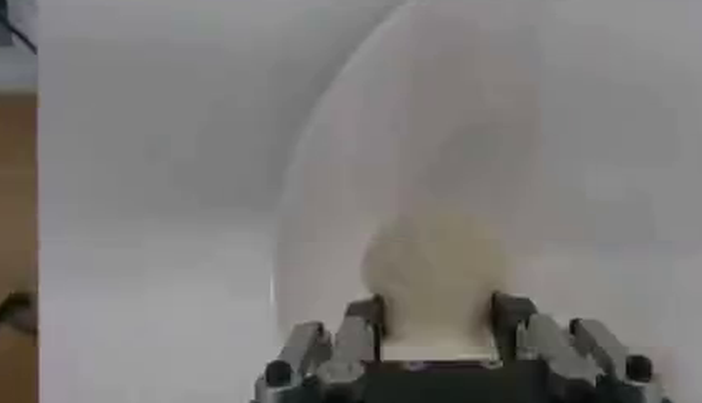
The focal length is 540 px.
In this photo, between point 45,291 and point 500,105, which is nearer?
point 500,105

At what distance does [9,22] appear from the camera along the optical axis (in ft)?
2.559

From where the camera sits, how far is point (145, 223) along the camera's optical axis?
0.921 feet

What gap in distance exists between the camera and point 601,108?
259 mm

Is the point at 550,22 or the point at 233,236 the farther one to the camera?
the point at 233,236

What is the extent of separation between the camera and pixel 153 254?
282mm

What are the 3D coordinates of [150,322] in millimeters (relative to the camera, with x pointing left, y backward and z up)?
(99, -284, -60)

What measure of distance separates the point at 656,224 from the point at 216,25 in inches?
9.60

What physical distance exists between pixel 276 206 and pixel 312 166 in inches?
1.31

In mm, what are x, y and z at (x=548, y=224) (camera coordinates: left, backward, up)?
(-101, -267, -12)

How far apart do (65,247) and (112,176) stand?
0.042 meters

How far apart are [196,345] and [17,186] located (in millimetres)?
899

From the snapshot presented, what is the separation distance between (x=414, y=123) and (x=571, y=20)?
0.301 ft

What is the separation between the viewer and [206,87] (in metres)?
0.274

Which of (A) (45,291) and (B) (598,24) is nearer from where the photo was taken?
(B) (598,24)

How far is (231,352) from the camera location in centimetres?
28.3

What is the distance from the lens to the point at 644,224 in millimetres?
264

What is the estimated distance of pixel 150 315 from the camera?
11.19 inches

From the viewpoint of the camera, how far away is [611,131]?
0.260 metres

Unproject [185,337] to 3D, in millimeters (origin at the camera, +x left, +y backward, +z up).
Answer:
(82, -284, -68)

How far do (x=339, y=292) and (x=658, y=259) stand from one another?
0.165 metres
